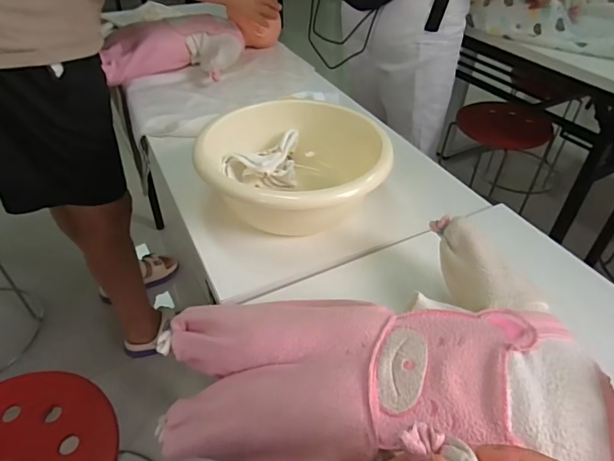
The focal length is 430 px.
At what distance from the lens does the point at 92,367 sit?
1222 mm

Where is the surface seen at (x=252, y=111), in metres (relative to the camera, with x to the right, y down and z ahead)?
(-0.077, -0.168, 0.607)

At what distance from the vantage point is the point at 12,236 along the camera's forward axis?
1.19 metres

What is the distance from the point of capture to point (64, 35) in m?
0.70

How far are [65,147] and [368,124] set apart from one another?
608mm

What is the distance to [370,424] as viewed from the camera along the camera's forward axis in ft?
1.01

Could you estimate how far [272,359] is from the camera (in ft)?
1.21

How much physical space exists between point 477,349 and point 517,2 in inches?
44.73

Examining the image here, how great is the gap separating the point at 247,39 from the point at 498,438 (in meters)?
0.97

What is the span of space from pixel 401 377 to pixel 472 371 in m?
0.05

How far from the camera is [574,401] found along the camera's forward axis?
30.5 cm

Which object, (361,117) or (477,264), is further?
(361,117)

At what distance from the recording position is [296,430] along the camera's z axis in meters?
0.33

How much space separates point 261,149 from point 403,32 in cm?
62.5

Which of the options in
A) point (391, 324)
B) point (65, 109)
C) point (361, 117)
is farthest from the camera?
point (65, 109)

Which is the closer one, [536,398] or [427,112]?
[536,398]

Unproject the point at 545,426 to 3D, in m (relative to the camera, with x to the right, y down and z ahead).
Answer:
(0.163, 0.134, 0.295)

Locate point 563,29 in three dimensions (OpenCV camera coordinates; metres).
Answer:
(0.682, -0.534, 1.149)

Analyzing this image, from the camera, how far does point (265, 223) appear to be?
56.2 centimetres

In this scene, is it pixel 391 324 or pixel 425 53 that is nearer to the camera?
pixel 391 324

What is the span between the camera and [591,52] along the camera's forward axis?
1.08 metres

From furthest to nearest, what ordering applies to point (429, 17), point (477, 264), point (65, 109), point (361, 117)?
point (429, 17), point (65, 109), point (361, 117), point (477, 264)

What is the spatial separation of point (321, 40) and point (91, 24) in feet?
2.11
